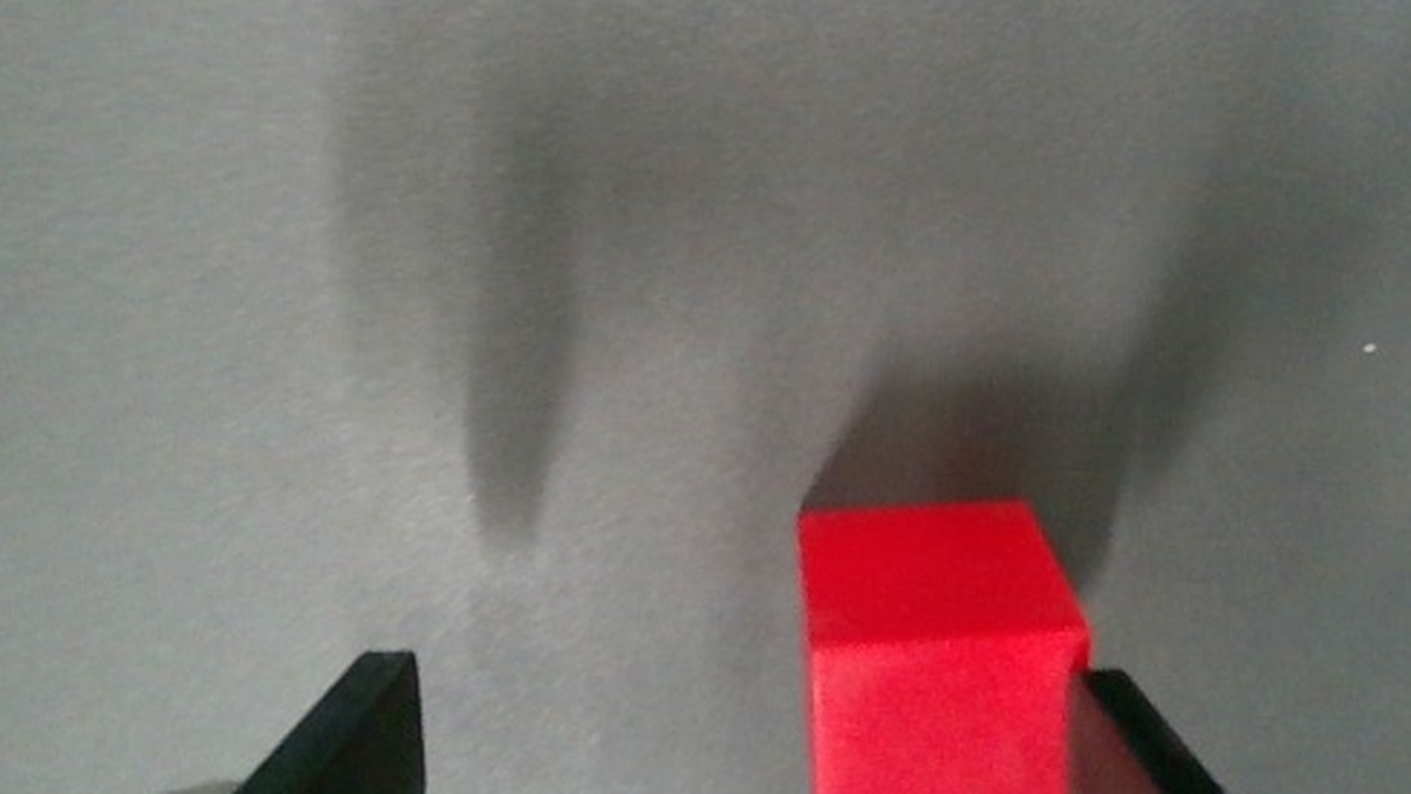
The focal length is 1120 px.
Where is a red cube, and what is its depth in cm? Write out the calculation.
Location: (936, 685)
Edge pixels: (810, 693), (1075, 680)
Span in pixels = √((1075 - 810)² + (693 - 680)²) = 265 px
True span ≈ 3.3 cm
Distance from the camera = focal length × true span / span in pixels = 1120 × 3.3 / 265 = 13.9 cm
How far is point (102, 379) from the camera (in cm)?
15.4
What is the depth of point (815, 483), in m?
0.163
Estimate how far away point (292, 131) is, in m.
0.145
